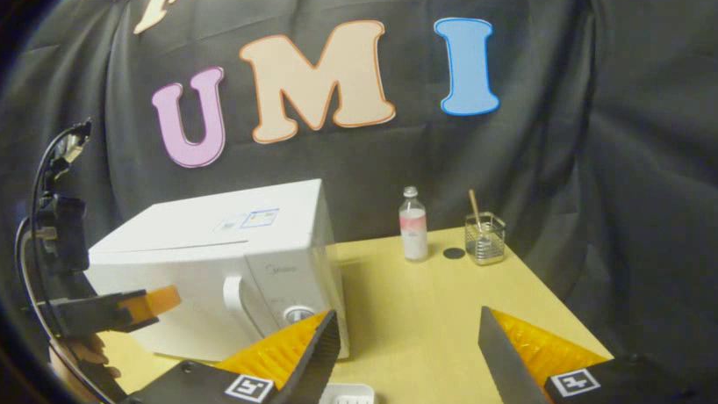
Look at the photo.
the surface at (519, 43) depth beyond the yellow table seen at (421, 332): 4.4 inches.
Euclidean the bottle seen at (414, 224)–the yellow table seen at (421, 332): 10.2 inches.
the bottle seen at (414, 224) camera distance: 23.1 inches.
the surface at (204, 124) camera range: 25.6 inches.
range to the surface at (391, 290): 21.3 inches.
